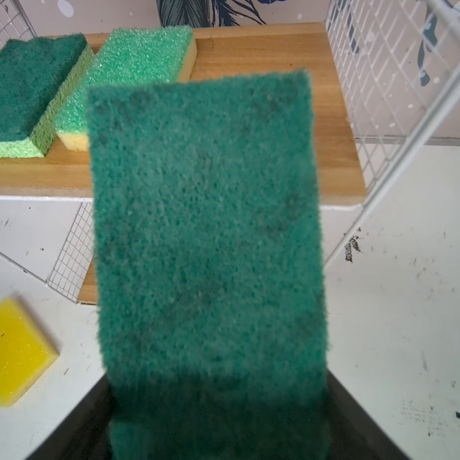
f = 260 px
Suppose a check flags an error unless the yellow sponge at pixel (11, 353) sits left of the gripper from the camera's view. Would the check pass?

yes

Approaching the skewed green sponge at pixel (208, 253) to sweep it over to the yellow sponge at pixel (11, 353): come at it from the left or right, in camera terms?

right

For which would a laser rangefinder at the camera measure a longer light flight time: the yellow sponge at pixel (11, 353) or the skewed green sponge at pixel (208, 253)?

the yellow sponge

